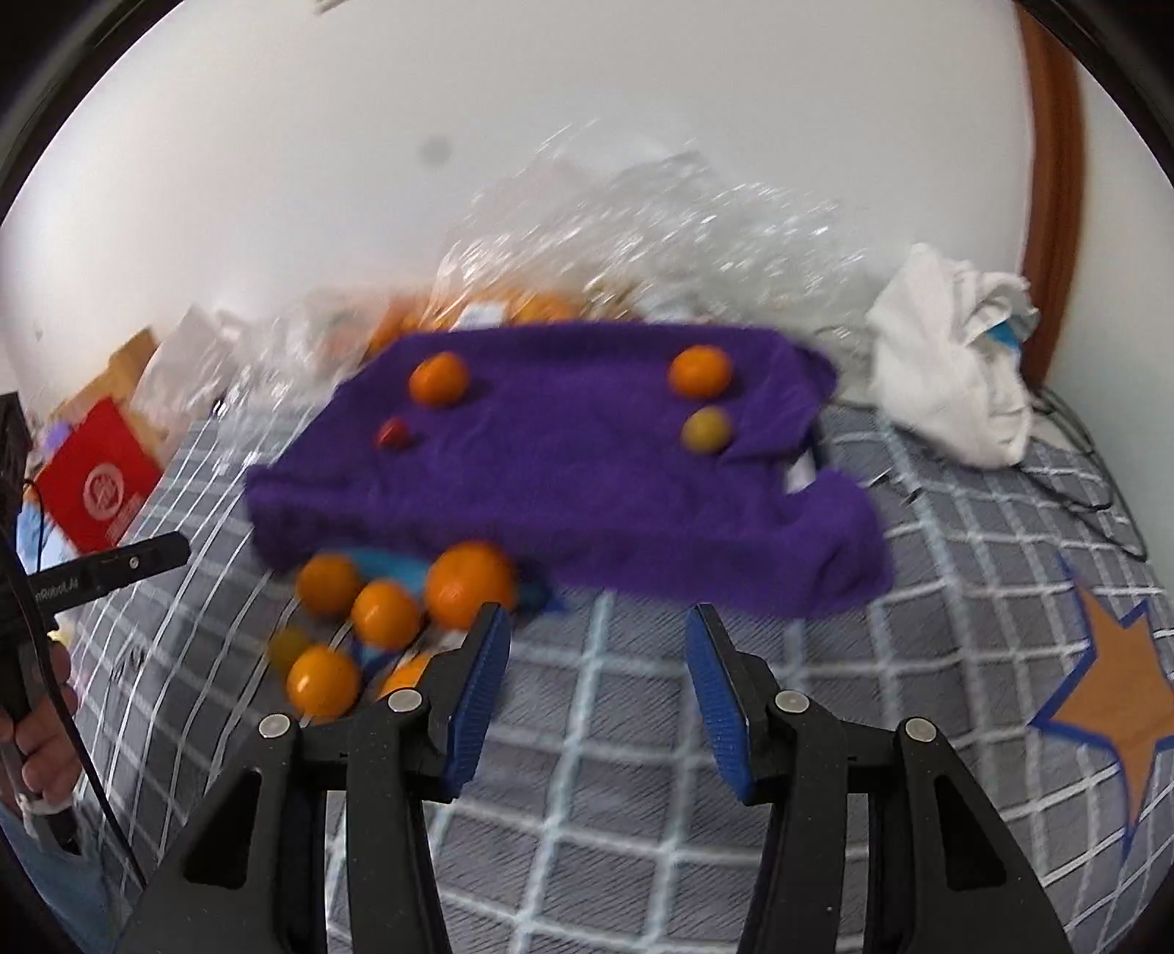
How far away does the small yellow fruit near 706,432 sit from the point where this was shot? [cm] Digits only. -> 24.5
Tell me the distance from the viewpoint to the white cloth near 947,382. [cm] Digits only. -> 21.0
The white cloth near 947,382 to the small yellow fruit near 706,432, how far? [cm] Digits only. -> 16.3
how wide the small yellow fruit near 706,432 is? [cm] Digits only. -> 3.0
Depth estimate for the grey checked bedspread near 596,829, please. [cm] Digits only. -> 12.8
